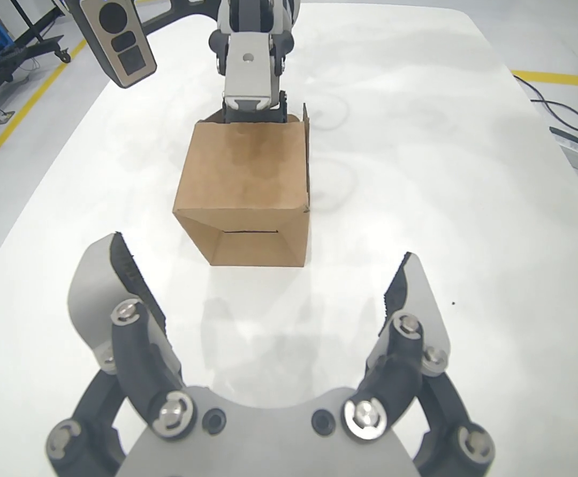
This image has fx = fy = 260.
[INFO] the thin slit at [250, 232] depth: 17 centimetres
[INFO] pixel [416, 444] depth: 15 centimetres
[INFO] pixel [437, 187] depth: 26 centimetres
